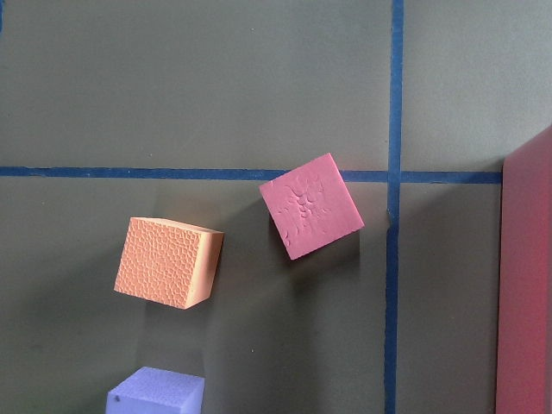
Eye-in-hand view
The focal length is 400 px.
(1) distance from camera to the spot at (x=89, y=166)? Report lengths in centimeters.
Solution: 38.5 cm.
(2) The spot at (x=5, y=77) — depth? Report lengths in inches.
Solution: 15.9 in.
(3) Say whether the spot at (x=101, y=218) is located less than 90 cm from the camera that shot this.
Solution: Yes.
